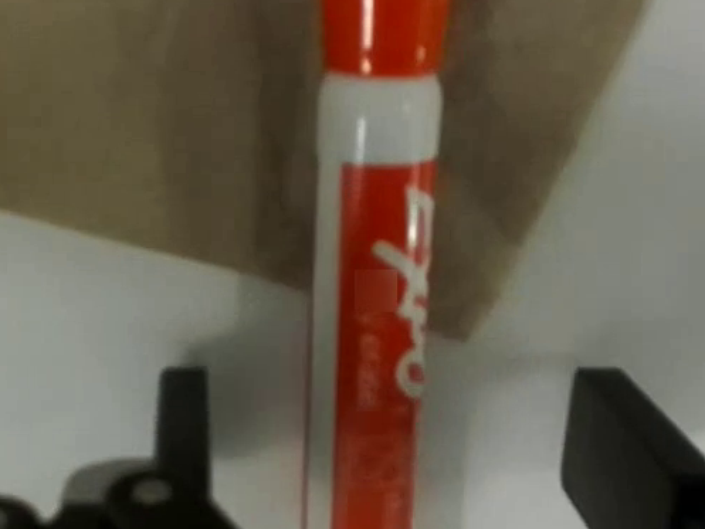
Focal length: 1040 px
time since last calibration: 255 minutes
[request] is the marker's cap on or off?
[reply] the cap looks like it's on.
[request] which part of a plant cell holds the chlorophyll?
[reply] the chloroplasts hold the chlorophyll.
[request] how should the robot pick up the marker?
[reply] grip it gently around the middle of the barrel, with a finger on each side, so the cap doesn't get pulled off.
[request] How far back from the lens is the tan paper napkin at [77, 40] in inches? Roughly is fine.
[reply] About 5 inches
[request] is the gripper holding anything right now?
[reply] no, its dark fingers are apart and don't seem to be gripping anything.
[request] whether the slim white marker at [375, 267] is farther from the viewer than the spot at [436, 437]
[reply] No
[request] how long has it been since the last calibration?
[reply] it's been 255 minutes since the last calibration.
